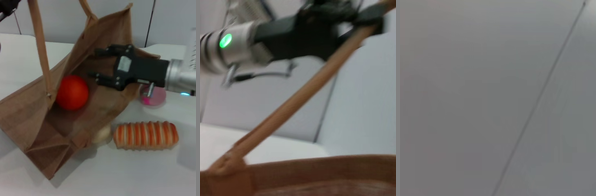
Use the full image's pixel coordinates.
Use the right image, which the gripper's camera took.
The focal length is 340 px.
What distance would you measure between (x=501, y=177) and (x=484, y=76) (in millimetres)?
141

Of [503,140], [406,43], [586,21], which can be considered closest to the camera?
[406,43]

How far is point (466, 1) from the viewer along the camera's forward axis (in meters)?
0.407

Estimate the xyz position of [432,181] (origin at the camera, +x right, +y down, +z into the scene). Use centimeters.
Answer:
(-7.2, 9.1, 37.4)

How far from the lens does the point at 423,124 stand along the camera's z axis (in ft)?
1.193

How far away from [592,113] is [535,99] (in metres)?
0.195

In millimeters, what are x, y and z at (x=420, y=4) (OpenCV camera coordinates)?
(-79, -96, 356)

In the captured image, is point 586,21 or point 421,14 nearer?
point 421,14

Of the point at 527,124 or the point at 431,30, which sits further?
the point at 527,124

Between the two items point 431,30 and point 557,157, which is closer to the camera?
point 431,30

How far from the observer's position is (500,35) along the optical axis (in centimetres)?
45.6

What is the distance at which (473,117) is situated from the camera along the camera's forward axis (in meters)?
0.421

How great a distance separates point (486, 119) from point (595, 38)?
0.338 m

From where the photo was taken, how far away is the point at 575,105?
61.8 cm

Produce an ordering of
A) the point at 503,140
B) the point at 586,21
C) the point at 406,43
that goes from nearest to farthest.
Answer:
1. the point at 406,43
2. the point at 503,140
3. the point at 586,21

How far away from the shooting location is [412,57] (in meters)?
0.351

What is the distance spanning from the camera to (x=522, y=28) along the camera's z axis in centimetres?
49.3

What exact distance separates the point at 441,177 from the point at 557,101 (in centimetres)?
26.1

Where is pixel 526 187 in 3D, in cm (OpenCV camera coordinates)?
(4.2, 13.3, 51.0)

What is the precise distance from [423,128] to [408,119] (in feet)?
0.074

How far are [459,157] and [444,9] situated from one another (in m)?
0.169

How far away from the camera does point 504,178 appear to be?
0.470 m

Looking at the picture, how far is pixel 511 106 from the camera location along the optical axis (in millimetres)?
477
